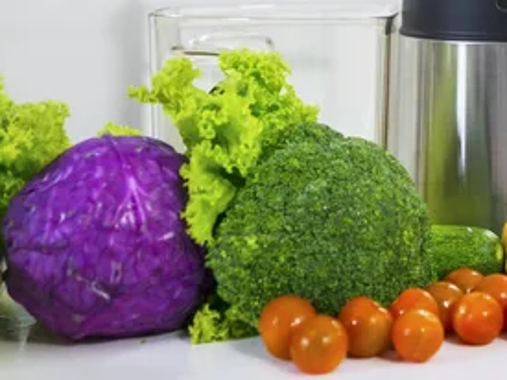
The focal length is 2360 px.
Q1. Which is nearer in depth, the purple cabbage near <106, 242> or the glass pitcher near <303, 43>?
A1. the purple cabbage

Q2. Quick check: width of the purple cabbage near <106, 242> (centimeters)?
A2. 11.5 cm

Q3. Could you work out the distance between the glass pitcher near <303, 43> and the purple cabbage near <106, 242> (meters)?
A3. 0.270 m

